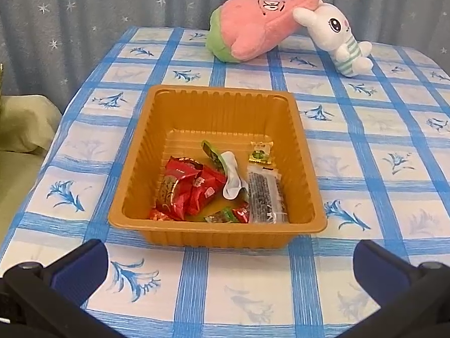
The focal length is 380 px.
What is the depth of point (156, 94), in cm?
54.0
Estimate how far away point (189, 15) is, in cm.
95.8
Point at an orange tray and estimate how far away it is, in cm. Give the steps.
Location: (141, 155)
Endpoints: (124, 163), (314, 171)
Span in the image = √((314 − 124)² + (171 − 163)²) = 190 px
Real span ≈ 21.6 cm
Distance from the camera = focal length × real span ÷ span in the image = 380 × 21.6 ÷ 190 = 43.2 cm
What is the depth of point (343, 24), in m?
0.701
